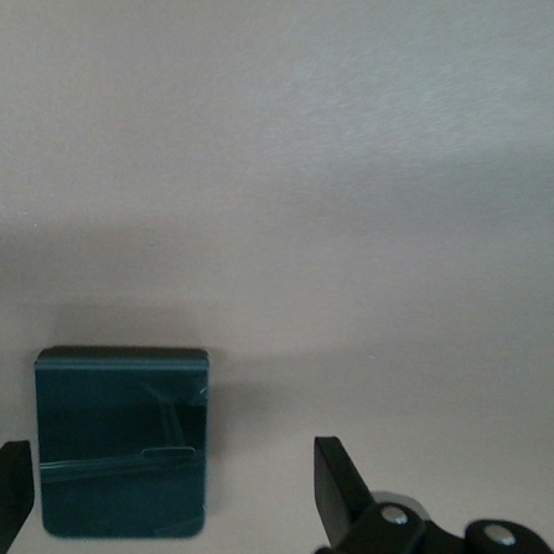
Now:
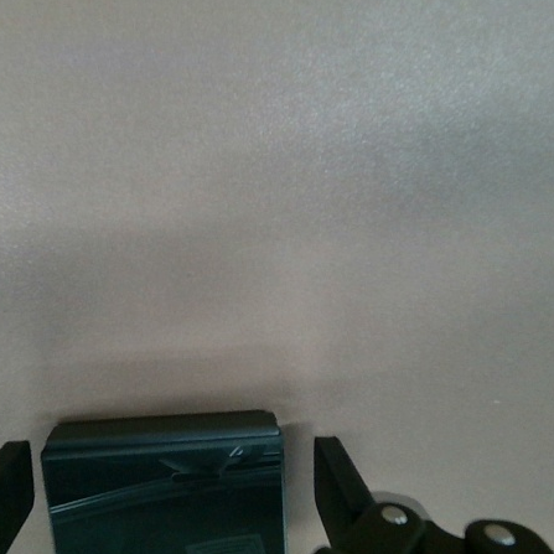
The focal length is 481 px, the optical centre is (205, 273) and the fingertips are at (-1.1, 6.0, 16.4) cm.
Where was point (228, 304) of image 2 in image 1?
[180, 268]
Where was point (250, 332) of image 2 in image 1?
[194, 291]
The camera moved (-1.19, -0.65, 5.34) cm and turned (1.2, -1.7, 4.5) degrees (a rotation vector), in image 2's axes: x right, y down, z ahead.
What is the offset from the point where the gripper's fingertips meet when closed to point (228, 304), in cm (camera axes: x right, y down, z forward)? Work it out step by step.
In image 1: (180, 268)
Lens distortion: small
Corrected for the turn = (180, 268) rotated by (-1.2, 1.7, -4.5) degrees = (194, 279)
Parallax in x = 194 - 228 = -34 px
Pixels from centre = 194 - 205 = -11 px
Depth = (focal length × move right - pixels from centre × move ahead) / parallax = (481 × (-1.19) - (-11) × 5.34) / (-34) = (-572.39 - (-58.74)) / (-34) = -513.65 / (-34) = 15.1 cm
Right of the camera = (x - centre x) × depth / focal length = (228 - 205) × 15.1 / 481 = 0.7 cm
Down from the camera = (y - centre y) × depth / focal length = (304 - 273) × 15.1 / 481 = 1.0 cm
Offset = (right, down, depth) - fingertips = (0.7, 1.0, 15.1) - (-1.1, 6.0, 16.4) = (1.8, -5.0, -1.3) cm
Would the fingertips close on that exact spot? no
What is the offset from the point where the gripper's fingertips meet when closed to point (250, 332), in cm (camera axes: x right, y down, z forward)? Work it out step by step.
In image 1: (194, 291)
Lens distortion: small
Corrected for the turn = (194, 291) rotated by (-1.2, 1.7, -4.5) degrees = (210, 301)
Parallax in x = 210 - 250 = -40 px
Pixels from centre = 210 - 205 = 5 px
Depth = (focal length × move right - pixels from centre × move ahead) / parallax = (481 × (-1.19) - 5 × 5.34) / (-40) = (-572.39 - 26.7) / (-40) = -599.09 / (-40) = 15.0 cm
Right of the camera = (x - centre x) × depth / focal length = (250 - 205) × 15.0 / 481 = 1.4 cm
Down from the camera = (y - centre y) × depth / focal length = (332 - 273) × 15.0 / 481 = 1.8 cm
Offset = (right, down, depth) - fingertips = (1.4, 1.8, 15.0) - (-1.1, 6.0, 16.4) = (2.5, -4.2, -1.4) cm
Would the fingertips close on that exact spot? no
